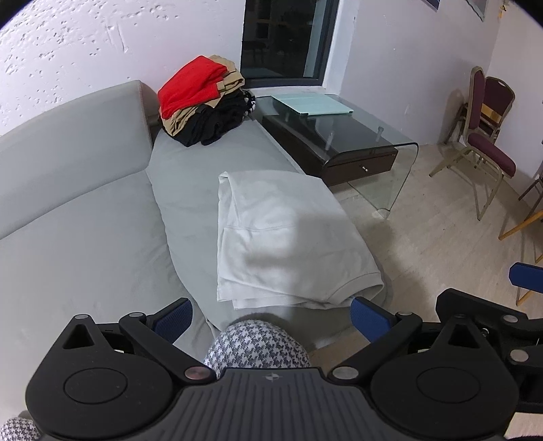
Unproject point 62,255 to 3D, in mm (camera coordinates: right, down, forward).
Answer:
(-407, 32, 357)

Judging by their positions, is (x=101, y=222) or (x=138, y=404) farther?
(x=101, y=222)

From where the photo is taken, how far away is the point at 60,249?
14.32 inches

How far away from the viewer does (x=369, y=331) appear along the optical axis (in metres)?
0.111

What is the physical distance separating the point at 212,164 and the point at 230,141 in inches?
3.02

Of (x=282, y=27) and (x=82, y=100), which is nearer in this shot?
(x=82, y=100)

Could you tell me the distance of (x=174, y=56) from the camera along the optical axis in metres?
0.551

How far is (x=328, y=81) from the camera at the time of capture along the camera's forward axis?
1138 millimetres

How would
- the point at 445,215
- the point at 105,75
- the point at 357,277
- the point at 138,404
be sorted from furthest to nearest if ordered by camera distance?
the point at 445,215 → the point at 105,75 → the point at 357,277 → the point at 138,404

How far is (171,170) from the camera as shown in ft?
1.720

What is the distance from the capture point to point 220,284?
352 mm

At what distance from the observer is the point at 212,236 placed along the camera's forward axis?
413 millimetres

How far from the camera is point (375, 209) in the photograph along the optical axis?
125.4cm

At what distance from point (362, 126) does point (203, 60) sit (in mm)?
630

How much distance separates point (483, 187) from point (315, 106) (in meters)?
2.047

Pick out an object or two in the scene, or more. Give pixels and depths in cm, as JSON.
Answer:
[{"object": "white garment", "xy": [288, 237], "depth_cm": 38.5}, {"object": "grey sofa", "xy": [85, 204], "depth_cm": 44.9}]

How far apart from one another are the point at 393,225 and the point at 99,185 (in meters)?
1.256

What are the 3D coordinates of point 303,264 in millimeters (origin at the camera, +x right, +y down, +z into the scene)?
(41, 38, 365)
